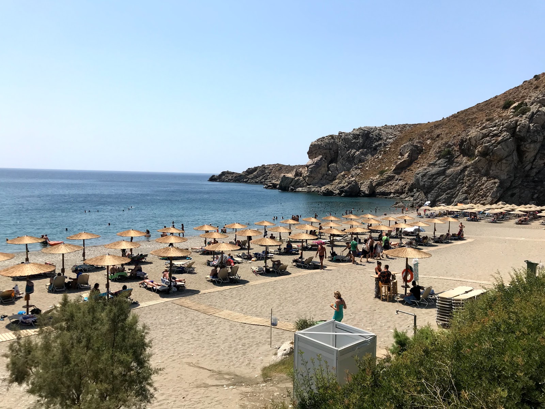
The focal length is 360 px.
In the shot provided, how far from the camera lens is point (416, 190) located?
69875 mm

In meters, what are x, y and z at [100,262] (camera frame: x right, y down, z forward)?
(-6.65, 2.26, 14.11)

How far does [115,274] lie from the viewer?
17531mm

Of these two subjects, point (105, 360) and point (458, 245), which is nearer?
point (105, 360)

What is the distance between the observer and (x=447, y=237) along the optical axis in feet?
91.6

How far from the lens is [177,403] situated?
725 cm

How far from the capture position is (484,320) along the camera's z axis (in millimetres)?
5883

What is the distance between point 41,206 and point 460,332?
73.3 meters

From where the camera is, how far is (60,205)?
66.9m

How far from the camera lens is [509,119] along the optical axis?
56062 mm

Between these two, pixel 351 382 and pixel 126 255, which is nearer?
pixel 351 382

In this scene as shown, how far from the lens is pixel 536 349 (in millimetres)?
4320

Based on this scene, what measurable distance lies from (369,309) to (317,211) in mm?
52897

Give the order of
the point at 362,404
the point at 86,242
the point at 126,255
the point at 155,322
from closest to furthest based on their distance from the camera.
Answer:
the point at 362,404 < the point at 155,322 < the point at 126,255 < the point at 86,242

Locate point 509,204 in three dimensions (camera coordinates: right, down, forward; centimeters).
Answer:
(3390, -2, 5209)

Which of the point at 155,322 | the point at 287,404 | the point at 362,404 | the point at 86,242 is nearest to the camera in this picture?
the point at 362,404

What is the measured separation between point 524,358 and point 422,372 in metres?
1.16

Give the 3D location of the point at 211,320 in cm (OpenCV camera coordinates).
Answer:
(-199, 379, 1190)

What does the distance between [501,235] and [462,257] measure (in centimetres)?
1262

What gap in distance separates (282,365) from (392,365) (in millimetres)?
4209

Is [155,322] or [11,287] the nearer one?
[155,322]

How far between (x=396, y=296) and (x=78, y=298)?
1127 centimetres

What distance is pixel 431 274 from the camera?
17172 mm
